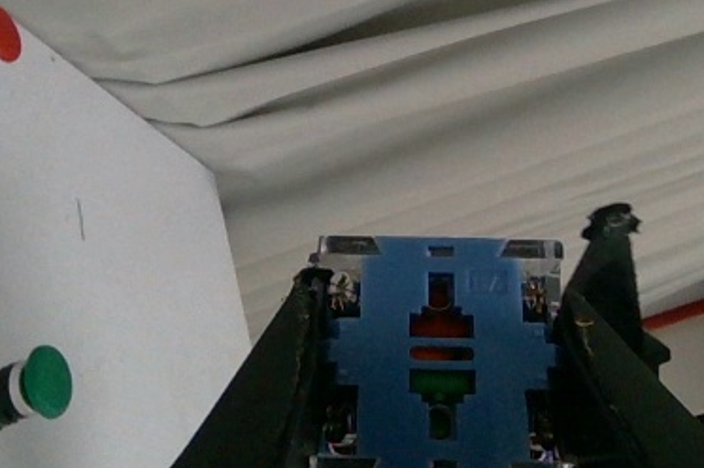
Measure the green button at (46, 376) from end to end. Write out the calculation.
Real size ≈ 3.6 cm
Opposite edges: (46, 346), (46, 417)
Size in pixels = 417 − 346 = 71 px
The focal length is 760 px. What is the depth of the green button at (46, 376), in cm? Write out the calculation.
Distance from the camera = focal length × real size ÷ size in pixels = 760 × 3.6 ÷ 71 = 38.5 cm
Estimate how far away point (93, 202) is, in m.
0.660
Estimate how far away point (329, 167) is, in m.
1.029
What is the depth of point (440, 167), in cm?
104.6
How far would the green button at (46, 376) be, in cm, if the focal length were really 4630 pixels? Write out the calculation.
Distance from the camera = focal length × real size ÷ size in pixels = 4630 × 3.6 ÷ 71 = 234.8 cm
